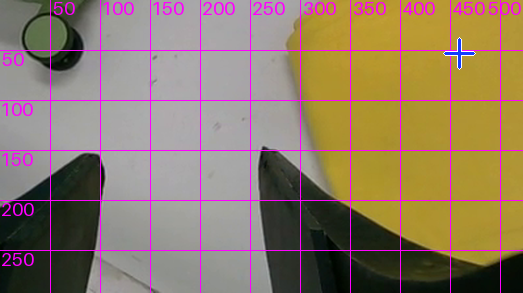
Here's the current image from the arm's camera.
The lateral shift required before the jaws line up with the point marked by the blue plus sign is 204 millimeters to the right.
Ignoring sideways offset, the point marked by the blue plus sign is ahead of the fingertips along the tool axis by 193 millimeters.
